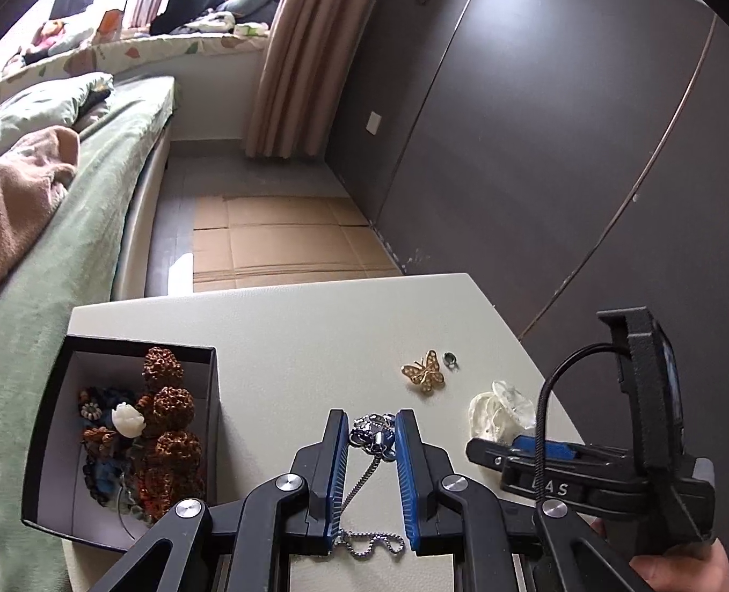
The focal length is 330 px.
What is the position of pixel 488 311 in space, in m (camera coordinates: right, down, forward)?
(0.142, 0.016, 0.361)

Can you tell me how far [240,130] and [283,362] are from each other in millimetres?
1583

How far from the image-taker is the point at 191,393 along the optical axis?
7.39 inches

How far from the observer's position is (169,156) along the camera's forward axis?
1.329m

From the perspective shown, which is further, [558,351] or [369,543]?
[558,351]

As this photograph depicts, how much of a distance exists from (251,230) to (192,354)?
1.002 m

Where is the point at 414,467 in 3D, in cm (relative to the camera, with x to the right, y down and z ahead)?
(1.3, 4.5, 7.9)

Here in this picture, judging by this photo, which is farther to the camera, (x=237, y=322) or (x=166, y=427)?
(x=237, y=322)

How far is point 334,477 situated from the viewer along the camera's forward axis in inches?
2.99

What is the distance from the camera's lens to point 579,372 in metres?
0.573

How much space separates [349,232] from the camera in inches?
48.80

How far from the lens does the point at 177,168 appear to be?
1281 millimetres

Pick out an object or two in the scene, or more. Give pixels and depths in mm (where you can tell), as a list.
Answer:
- white table (286,336): 261 mm
- open black jewelry box (45,433)
- chain necklace (369,435)

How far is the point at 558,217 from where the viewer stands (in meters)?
0.610

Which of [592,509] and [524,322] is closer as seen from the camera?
[592,509]

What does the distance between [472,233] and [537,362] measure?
0.375m

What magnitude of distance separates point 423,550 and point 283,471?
0.490ft

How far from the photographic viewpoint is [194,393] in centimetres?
18.7
